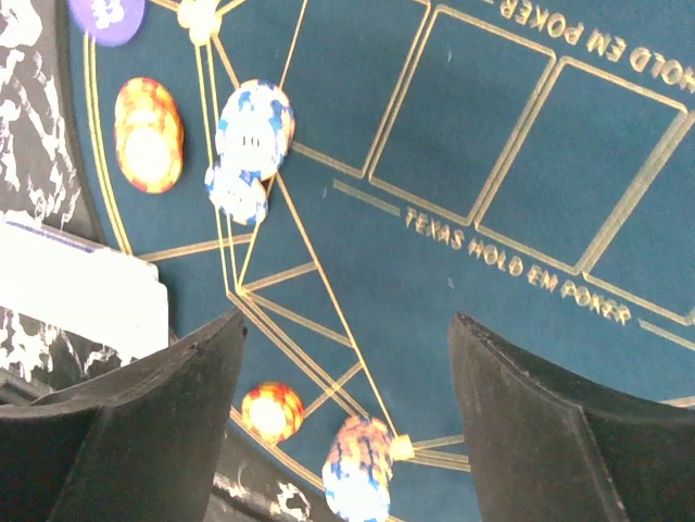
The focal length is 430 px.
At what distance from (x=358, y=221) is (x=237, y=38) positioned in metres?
0.117

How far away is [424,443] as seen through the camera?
29.0 cm

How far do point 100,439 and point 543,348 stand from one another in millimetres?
237

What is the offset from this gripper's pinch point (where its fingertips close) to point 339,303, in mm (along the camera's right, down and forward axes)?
(-4, 4, 118)

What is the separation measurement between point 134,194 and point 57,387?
214mm

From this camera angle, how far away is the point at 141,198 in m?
0.274

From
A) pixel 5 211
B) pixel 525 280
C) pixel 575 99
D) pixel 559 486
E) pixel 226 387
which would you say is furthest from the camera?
pixel 5 211

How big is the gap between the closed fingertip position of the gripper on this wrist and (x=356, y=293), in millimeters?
113

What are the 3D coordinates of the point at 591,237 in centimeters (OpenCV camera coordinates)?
(12.6, -1.4, 21.9)

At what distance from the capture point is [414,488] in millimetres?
307

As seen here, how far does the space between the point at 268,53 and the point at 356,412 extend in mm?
230

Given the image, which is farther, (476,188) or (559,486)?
(476,188)

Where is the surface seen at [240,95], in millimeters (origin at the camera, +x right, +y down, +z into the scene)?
(-57, -90, 226)

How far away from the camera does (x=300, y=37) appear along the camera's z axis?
0.714 ft

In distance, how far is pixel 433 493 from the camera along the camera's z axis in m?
0.304

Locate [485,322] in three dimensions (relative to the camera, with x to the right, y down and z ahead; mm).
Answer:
(81, 33, 249)

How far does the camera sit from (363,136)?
228 mm

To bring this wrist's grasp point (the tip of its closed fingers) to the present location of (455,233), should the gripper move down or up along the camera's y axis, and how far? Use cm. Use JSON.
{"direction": "up", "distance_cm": 3.7}

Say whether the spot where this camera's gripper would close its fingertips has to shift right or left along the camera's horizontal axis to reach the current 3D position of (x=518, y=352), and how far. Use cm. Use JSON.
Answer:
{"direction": "right", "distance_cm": 4.4}

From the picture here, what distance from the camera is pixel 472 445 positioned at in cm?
12.1

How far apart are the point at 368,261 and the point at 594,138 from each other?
13.1 centimetres

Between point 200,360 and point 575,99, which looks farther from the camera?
point 575,99

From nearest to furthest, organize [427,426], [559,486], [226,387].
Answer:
[559,486] < [226,387] < [427,426]

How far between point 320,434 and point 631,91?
0.909ft

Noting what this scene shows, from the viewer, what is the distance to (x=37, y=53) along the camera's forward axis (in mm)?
260

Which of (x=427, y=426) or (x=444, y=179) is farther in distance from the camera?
(x=427, y=426)

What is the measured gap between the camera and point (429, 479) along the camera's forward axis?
300 mm
